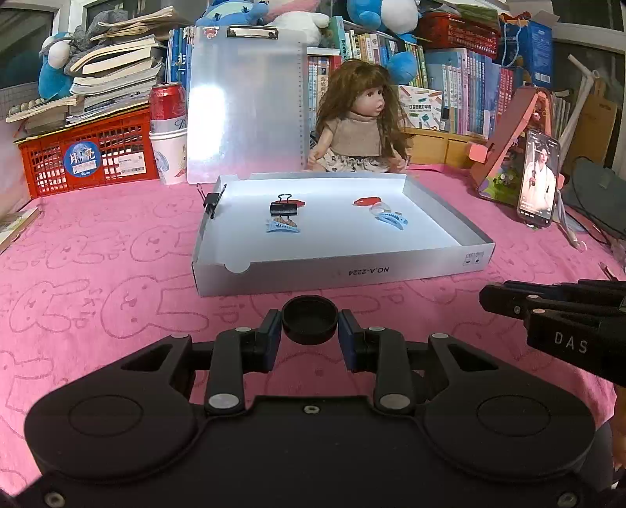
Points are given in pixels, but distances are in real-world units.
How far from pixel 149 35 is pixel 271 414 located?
60.2cm

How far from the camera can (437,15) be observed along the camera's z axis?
0.504 m

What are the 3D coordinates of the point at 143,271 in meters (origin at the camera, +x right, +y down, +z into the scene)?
(-0.170, 0.026, 0.260)

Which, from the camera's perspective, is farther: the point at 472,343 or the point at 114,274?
the point at 114,274

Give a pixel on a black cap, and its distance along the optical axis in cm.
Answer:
[309,323], 15.2 cm

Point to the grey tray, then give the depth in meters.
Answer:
[340, 269], 0.245 meters

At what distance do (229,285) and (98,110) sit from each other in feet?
1.558

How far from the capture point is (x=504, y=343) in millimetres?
200

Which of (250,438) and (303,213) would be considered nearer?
(250,438)

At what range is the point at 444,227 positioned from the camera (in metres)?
0.363

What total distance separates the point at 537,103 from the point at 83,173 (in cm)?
91.2

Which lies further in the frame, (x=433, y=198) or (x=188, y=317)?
(x=433, y=198)

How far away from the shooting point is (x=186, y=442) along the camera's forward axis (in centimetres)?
4.4

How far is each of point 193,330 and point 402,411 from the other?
18.8 centimetres

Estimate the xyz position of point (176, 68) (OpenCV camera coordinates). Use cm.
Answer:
(-25.6, -33.6, 43.7)

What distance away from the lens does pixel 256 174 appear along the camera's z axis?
16.57 inches

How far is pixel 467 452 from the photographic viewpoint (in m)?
0.039

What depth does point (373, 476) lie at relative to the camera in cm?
3.8

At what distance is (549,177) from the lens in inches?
14.98
